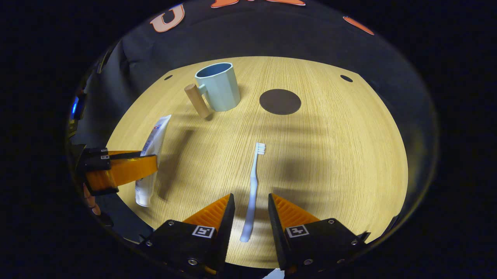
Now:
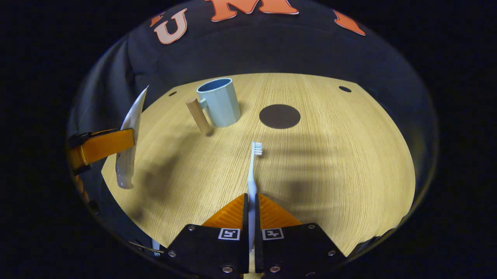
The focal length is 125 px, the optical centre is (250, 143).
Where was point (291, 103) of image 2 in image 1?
[292, 88]
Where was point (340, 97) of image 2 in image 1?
[341, 85]
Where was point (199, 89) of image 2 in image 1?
[198, 74]
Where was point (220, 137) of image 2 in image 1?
[220, 122]
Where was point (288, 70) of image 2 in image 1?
[289, 55]
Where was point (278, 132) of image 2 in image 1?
[278, 118]
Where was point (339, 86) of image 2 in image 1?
[341, 75]
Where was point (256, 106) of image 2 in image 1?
[256, 90]
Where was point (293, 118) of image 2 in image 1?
[293, 104]
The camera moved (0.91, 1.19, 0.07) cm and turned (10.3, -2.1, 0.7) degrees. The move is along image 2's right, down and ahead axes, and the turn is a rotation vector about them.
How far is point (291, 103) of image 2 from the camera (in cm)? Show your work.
Same point in image 1: (292, 88)
Lens distortion: too large to triangulate
Depth ~ 30.7 cm
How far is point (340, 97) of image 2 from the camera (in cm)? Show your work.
Same point in image 1: (341, 85)
Lens distortion: too large to triangulate
Depth ~ 30.5 cm
